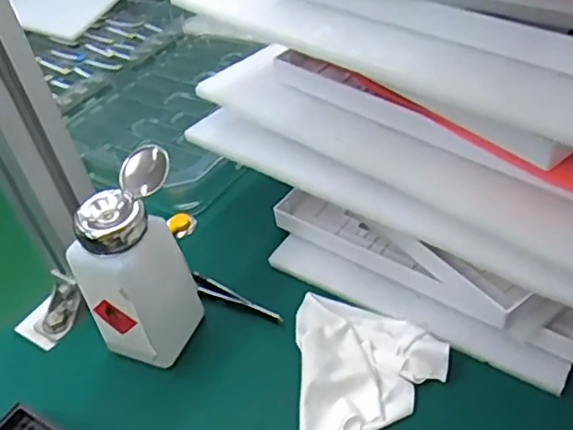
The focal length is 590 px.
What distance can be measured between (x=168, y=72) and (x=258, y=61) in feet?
0.920

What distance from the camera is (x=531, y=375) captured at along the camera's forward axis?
37.0cm

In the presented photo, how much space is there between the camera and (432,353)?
37.9cm

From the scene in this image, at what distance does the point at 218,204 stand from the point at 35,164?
171mm

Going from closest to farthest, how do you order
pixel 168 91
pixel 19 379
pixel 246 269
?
pixel 19 379 < pixel 246 269 < pixel 168 91

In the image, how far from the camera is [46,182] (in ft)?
1.273

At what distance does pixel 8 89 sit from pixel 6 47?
0.024 meters

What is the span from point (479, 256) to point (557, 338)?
3.25 inches

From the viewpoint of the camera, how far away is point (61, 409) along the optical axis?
40.6 centimetres

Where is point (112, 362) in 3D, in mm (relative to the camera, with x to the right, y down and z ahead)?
(-120, 101, 425)

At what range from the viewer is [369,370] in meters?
0.385

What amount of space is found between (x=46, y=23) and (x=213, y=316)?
1.782 ft

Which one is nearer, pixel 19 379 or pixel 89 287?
pixel 89 287

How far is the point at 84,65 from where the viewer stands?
74.3 cm

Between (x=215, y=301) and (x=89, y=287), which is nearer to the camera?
(x=89, y=287)

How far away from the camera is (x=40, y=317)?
45.9cm

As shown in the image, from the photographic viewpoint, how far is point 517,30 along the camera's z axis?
291mm

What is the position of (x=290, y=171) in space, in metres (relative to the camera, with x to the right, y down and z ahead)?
(0.003, -0.031, 0.416)

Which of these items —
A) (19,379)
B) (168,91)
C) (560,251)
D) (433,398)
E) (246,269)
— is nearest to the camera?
(560,251)

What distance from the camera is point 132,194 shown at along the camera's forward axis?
1.185 feet

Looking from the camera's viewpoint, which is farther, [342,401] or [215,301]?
[215,301]

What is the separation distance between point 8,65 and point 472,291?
1.005 feet

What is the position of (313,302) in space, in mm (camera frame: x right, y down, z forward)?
(19, 62, 420)
